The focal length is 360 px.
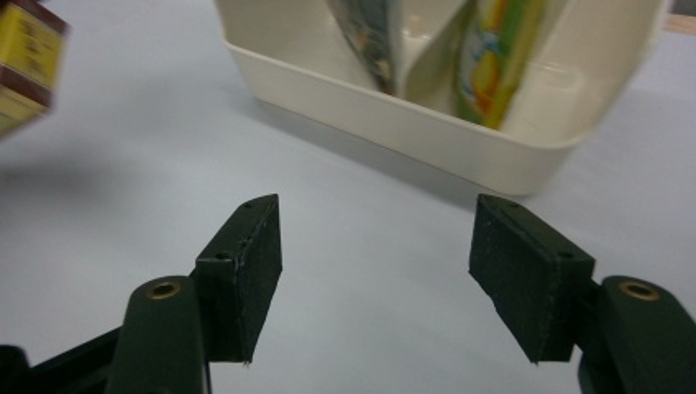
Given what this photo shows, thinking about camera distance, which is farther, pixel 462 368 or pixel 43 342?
pixel 43 342

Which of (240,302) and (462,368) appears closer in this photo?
(240,302)

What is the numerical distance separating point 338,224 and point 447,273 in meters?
0.062

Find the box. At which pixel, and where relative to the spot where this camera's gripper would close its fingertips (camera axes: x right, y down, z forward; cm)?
(25, 61), offset (-15.6, -6.8, 5.0)

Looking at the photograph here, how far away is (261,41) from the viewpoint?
0.266 m

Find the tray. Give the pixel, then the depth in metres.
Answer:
(427,135), 0.184 metres

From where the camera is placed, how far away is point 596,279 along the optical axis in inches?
6.53

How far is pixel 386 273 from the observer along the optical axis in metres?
0.177

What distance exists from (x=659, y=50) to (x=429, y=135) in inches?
8.45

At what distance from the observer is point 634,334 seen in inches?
2.14

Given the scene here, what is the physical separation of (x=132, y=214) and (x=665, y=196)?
0.986 feet

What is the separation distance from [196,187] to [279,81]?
0.276 feet

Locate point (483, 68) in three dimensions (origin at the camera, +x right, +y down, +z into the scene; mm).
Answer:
(62, -59, 162)

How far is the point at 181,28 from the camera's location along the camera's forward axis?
0.346 meters

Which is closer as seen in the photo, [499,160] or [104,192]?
[499,160]

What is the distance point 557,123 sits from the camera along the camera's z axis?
222 mm

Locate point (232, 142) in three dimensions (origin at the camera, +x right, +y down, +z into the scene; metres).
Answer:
(-0.079, -0.037, 0.243)

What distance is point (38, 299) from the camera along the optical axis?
185 mm

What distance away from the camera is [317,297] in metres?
0.173
